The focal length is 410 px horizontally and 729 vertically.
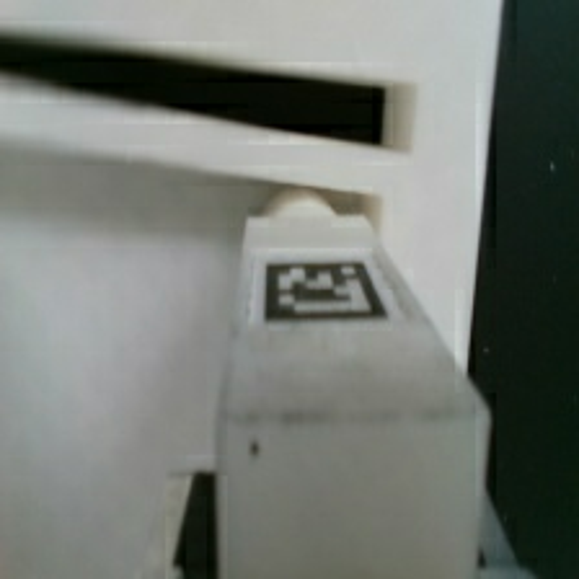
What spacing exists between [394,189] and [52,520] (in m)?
0.131

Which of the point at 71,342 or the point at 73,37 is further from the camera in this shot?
the point at 71,342

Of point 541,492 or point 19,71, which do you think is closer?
point 19,71

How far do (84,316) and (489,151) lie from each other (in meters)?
0.137

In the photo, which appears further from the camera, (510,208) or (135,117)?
(510,208)

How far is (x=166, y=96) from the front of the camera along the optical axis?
0.125m

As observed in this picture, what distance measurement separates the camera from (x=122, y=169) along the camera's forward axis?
12.8 centimetres

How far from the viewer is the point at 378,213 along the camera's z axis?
108 millimetres

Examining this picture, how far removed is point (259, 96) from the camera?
12.7 cm

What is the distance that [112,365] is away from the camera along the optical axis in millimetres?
137

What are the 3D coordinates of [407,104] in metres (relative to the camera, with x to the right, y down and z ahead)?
(0.029, -0.026, 0.103)

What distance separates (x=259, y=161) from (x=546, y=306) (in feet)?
0.349

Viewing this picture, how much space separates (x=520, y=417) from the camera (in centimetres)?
14.9

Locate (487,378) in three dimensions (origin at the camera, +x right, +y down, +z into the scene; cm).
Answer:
(6.9, 1.9, 14.6)

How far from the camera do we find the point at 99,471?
0.464 ft

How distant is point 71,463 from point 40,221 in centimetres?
4.7

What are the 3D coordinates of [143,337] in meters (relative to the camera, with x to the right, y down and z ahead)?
(-0.050, 0.010, 0.136)

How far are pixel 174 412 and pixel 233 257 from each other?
1.45 inches

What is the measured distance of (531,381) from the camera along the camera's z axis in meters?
0.147

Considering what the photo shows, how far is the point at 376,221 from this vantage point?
4.29 inches

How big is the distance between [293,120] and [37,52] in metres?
0.077

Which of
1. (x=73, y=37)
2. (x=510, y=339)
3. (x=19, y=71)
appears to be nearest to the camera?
(x=73, y=37)

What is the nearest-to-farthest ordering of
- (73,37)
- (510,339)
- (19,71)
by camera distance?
(73,37), (19,71), (510,339)
